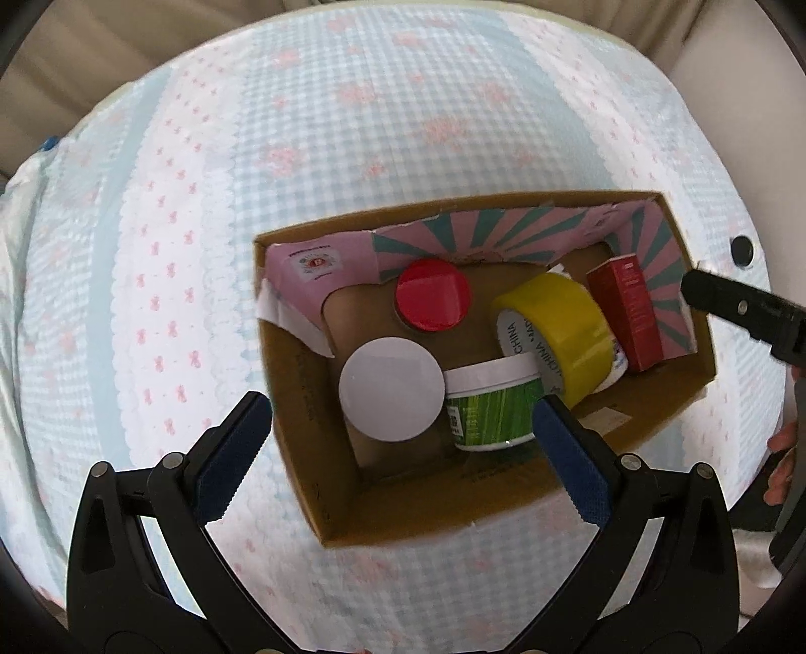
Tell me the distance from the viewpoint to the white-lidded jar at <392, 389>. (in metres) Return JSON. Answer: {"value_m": 0.188}
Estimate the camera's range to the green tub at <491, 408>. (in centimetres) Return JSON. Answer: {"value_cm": 17.2}
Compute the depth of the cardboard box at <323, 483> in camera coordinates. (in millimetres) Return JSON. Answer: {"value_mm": 150}
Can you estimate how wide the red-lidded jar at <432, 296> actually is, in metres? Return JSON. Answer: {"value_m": 0.052}
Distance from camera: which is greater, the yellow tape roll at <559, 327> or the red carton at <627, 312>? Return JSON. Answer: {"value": "red carton"}
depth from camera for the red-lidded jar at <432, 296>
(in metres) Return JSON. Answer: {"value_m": 0.203}
